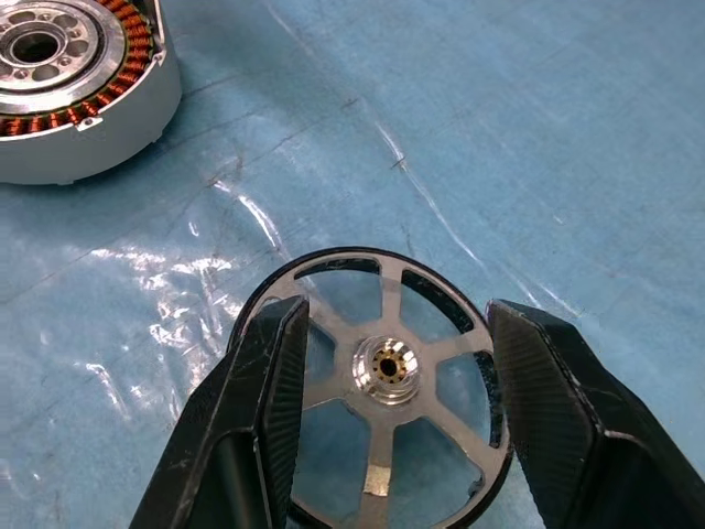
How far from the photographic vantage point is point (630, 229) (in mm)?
177

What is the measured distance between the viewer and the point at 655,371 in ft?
0.511

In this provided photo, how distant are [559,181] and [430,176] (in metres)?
0.056

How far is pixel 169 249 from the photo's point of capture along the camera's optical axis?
15.2cm

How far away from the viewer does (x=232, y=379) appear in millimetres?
69

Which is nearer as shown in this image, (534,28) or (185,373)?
(185,373)

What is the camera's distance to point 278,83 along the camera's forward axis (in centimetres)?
18.5

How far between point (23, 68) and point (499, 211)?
0.175 metres

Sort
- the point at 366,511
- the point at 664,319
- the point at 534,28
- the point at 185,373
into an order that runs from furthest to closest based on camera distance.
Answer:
the point at 534,28 > the point at 664,319 > the point at 185,373 > the point at 366,511

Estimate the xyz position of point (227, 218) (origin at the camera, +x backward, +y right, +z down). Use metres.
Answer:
(-0.160, -0.044, -0.017)

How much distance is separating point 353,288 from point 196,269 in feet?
0.179

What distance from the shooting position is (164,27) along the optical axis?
0.153 m

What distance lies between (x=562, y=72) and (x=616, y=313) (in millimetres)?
119

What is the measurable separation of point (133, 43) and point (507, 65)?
160 millimetres

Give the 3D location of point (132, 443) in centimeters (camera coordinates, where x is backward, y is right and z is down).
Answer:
(-12.6, -6.3, 5.2)

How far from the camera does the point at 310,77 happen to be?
0.619 feet

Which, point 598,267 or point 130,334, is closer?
point 130,334

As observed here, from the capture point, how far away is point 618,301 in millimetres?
165

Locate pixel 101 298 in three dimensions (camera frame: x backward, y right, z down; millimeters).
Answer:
(-142, -81, 11)

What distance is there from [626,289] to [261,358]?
0.154m

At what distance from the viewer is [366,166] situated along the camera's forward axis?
0.573 ft

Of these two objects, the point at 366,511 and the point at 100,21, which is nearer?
the point at 366,511

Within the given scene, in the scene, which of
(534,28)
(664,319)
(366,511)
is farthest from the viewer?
(534,28)
